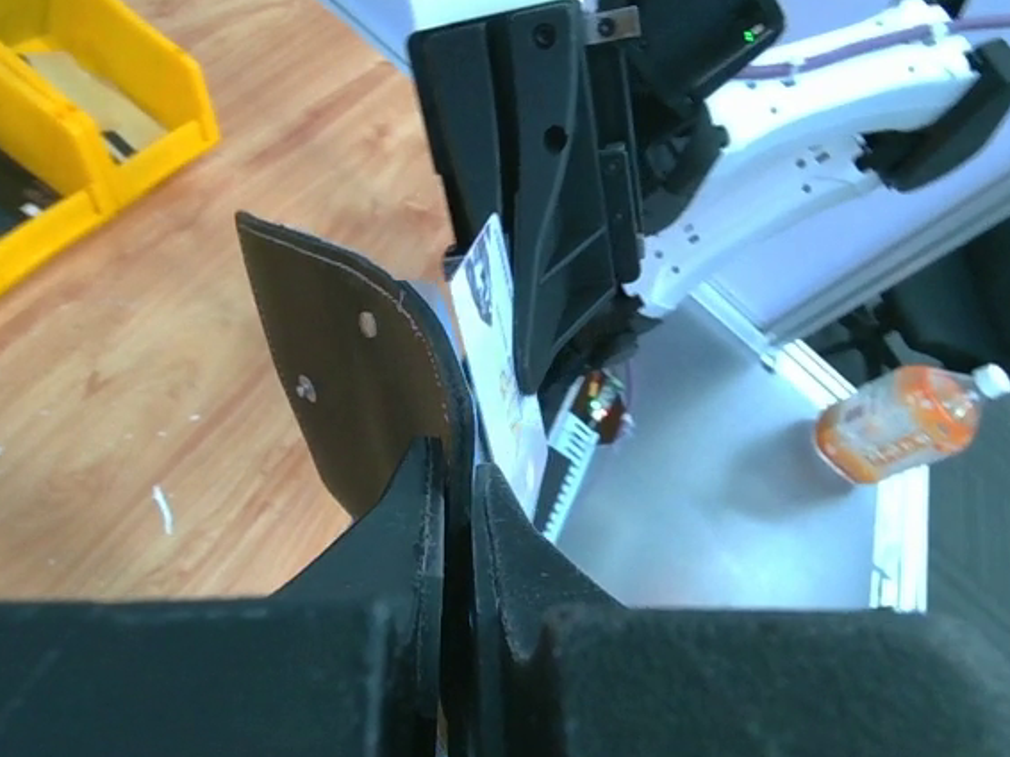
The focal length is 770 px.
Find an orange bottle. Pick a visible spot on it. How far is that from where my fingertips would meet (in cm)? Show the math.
Where the fingertips would meet: pixel (461, 470), depth ≈ 14.9 cm
Orange bottle: pixel (900, 427), depth ≈ 84.0 cm
Forward = object depth - fingertip depth = 84.0 - 14.9 = 69.1 cm
Right of the fingertips ≈ 47.8 cm
Down from the fingertips ≈ 4.0 cm
Straight-line distance = √(forward² + right² + down²) = √(69.1² + 47.8² + 4.0²) = 84.1 cm
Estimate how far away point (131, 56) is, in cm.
61.6
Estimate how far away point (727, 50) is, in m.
0.311
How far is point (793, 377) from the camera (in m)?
0.969
